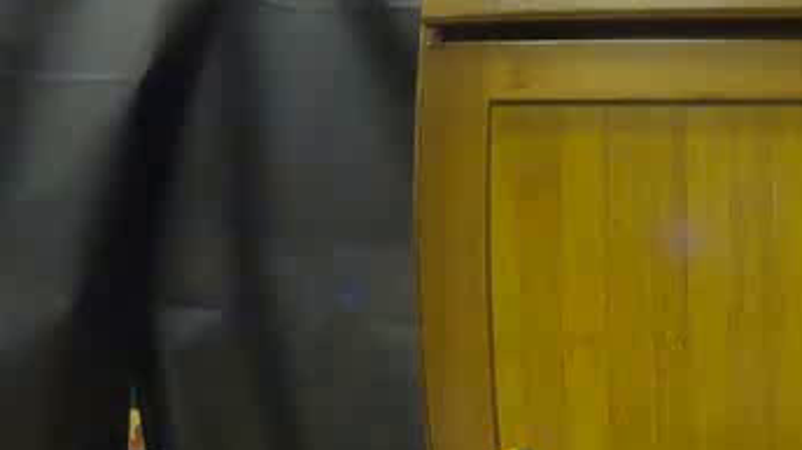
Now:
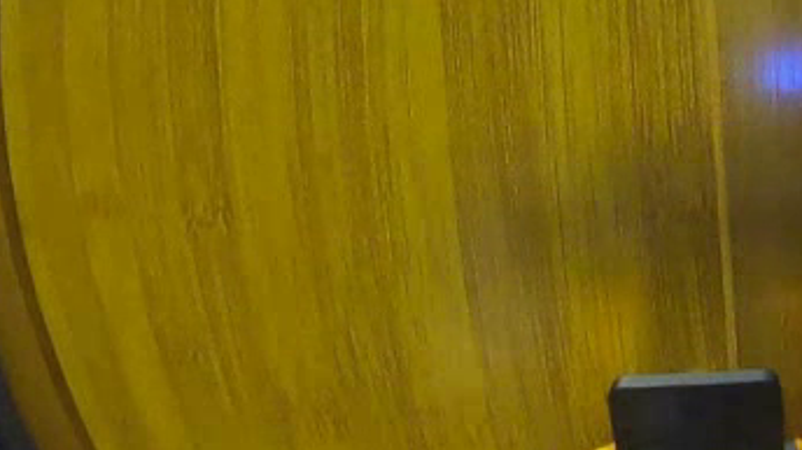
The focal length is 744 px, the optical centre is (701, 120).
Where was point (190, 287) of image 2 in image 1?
[636, 389]
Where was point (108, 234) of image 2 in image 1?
[576, 357]
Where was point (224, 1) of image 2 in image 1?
[684, 231]
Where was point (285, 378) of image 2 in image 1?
[688, 440]
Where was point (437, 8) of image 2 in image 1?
out of view
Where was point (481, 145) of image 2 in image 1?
out of view
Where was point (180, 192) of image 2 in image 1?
[642, 334]
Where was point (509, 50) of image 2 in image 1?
out of view
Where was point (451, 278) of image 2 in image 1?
out of view
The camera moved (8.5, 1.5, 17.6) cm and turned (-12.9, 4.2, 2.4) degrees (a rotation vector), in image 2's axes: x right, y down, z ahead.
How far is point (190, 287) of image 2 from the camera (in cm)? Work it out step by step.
Same point in image 1: (636, 389)
Lens distortion: too large to triangulate
Depth by eye ~ 15.7 cm
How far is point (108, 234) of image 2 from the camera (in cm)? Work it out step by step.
Same point in image 1: (576, 357)
Lens distortion: too large to triangulate
Depth by eye ~ 15.3 cm
